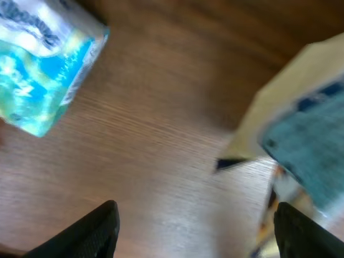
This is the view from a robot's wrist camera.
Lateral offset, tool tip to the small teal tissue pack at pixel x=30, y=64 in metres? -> left: 0.080m
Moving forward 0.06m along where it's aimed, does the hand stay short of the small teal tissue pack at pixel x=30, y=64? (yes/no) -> no
